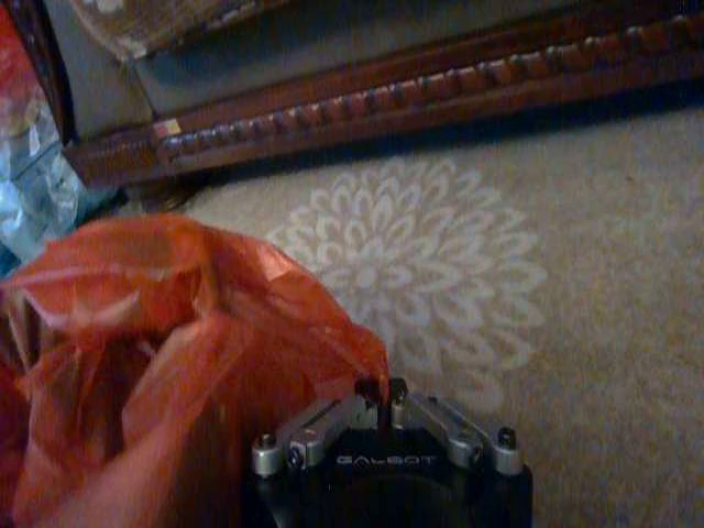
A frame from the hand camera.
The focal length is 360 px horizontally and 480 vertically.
**Question:** Can you tell me whether the spot at pixel [611, 223] or the spot at pixel [679, 380] is closer to the camera?
[A] the spot at pixel [611, 223]
[B] the spot at pixel [679, 380]
**Answer:** [B] the spot at pixel [679, 380]

**Question:** Estimate the camera's range to the spot at pixel [488, 142].
[A] 99.4 in
[B] 48.2 in
[C] 205.2 in
[D] 23.3 in
**Answer:** [D] 23.3 in

**Question:** How much distance lies between the spot at pixel [504, 109] and the spot at pixel [488, 142], point to point?
[A] 2.3 in
[B] 4.6 in
[C] 1.2 in
**Answer:** [B] 4.6 in

